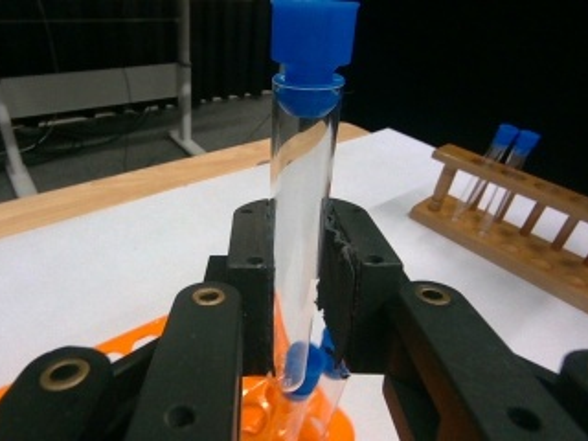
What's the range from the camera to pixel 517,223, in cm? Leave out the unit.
48.8

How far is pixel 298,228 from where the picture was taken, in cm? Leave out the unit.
8.0

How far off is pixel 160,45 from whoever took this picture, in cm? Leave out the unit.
198.1

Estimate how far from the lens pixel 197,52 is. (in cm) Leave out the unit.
219.8

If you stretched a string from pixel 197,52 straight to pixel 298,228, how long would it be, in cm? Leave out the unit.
238.2

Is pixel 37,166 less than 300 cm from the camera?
yes

